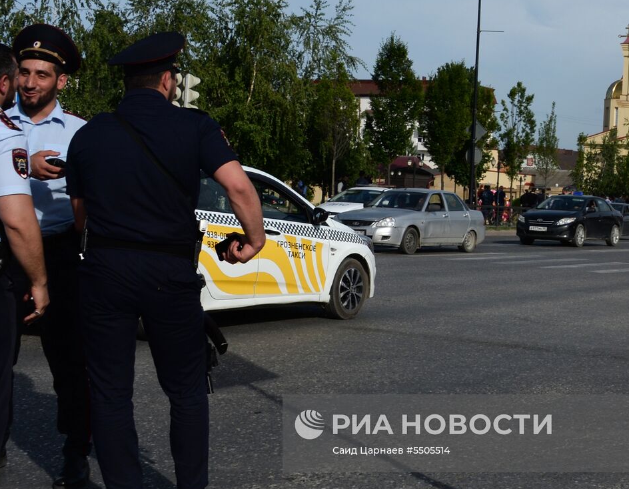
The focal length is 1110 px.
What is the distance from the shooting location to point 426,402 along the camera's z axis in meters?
6.98

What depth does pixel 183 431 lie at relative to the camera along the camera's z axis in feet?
14.0

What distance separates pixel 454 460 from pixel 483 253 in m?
19.7

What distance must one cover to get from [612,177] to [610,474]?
65.0 metres

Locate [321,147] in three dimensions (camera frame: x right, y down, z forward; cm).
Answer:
(37, -505, 5784)

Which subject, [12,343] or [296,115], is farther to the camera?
[296,115]

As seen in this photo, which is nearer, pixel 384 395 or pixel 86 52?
pixel 384 395

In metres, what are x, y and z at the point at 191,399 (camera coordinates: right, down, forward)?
(-0.47, 0.59, 4.29)

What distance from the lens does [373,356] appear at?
8.89 meters

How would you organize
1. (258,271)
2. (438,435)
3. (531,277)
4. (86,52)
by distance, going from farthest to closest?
(86,52), (531,277), (258,271), (438,435)

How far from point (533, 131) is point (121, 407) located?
54.4 metres

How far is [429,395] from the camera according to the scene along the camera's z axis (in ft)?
23.8

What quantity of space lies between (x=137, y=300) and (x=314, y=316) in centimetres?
745

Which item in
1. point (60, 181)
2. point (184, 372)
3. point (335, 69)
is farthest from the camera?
point (335, 69)

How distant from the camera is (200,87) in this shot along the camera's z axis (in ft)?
133

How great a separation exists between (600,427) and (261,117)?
1395 inches

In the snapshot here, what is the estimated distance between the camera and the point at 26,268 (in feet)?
14.2

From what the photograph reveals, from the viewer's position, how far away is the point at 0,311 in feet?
14.0

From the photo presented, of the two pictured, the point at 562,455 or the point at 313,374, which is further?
the point at 313,374

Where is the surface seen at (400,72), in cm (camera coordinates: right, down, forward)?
(477, -951, 6102)

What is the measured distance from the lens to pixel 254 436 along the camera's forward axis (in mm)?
5967

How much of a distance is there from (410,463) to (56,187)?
86.7 inches

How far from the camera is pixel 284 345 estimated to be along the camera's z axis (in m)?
9.41
